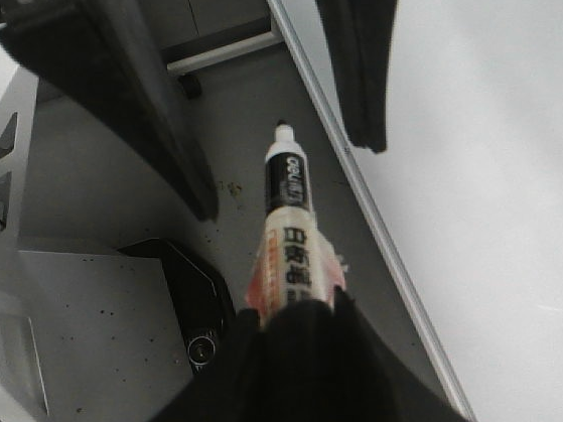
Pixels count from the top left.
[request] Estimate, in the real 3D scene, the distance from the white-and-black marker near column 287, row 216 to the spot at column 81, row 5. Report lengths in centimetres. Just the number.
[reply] 7.3
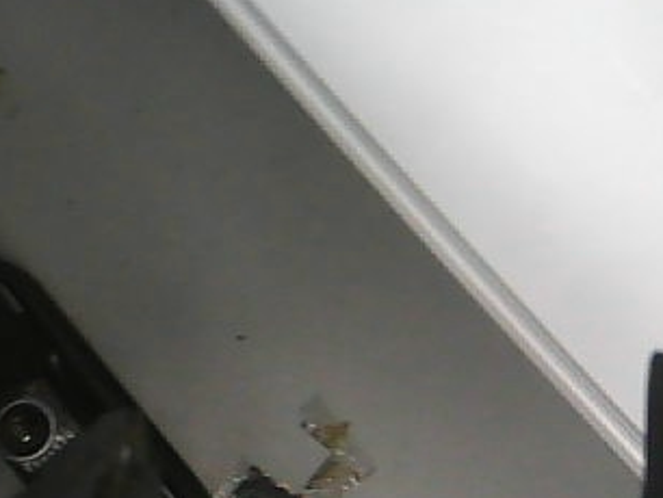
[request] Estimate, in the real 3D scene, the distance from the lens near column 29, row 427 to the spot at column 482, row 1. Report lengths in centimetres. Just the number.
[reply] 61.3
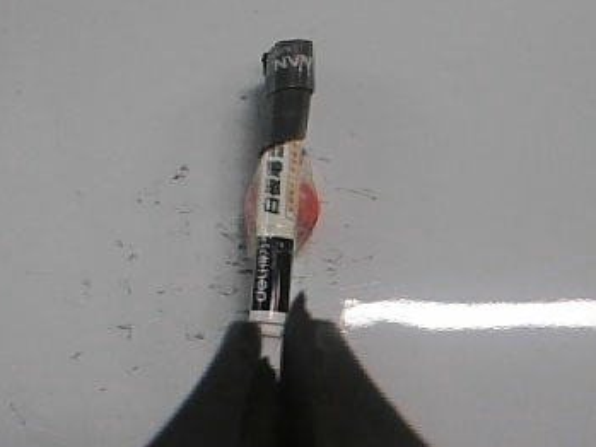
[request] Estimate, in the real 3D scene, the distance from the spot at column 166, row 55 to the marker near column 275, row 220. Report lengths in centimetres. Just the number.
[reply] 9.0
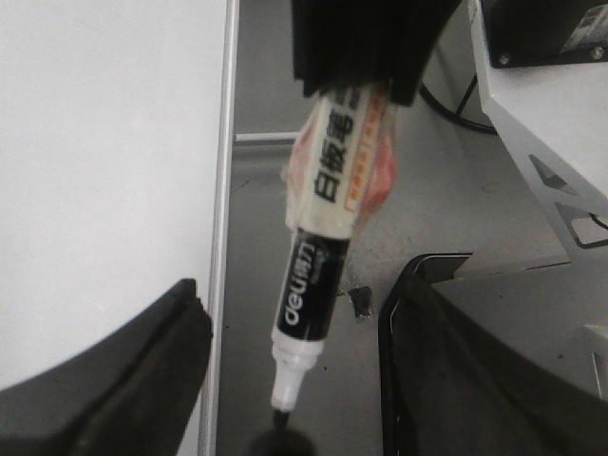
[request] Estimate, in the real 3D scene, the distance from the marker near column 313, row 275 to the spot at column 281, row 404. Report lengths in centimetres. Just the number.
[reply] 3.7
